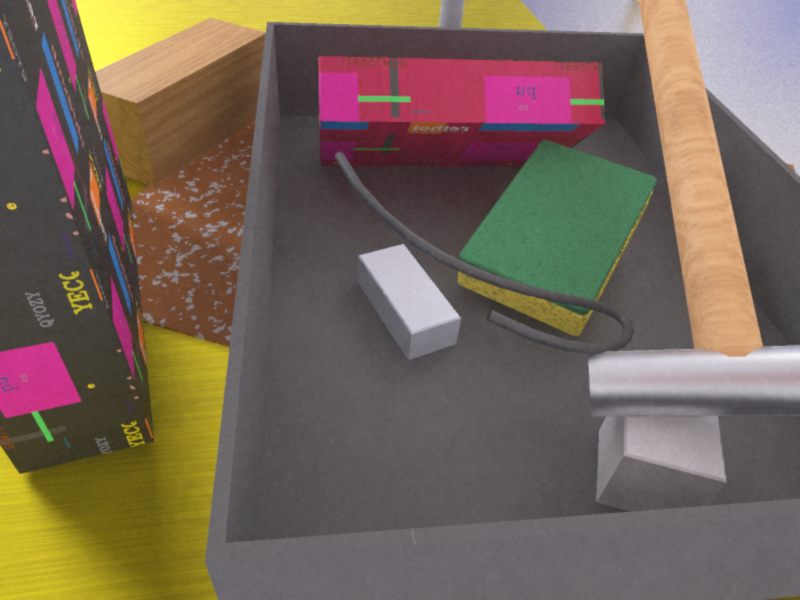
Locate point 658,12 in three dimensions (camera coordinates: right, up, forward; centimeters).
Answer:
(14.6, 16.2, 34.5)

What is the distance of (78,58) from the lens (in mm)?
283

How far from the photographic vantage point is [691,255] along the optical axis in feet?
0.877

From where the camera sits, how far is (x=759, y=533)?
0.646 feet

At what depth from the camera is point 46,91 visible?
7.49 inches

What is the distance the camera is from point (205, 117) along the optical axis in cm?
44.1

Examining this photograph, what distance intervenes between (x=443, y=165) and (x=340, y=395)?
225 mm

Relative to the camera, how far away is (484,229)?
344 mm

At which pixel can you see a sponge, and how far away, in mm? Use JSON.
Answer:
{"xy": [558, 232], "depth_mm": 341}

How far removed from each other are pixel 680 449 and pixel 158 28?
62.0cm

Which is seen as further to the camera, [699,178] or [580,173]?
[580,173]

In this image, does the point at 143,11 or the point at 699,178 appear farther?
the point at 143,11

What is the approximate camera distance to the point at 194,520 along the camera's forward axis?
254 mm

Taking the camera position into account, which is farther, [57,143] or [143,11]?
[143,11]

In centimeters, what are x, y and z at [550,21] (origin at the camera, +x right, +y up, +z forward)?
(70.3, 130.2, 286.5)

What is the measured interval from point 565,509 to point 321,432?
113mm

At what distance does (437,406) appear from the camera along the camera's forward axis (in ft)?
0.980

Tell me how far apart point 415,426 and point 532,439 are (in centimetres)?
5.5
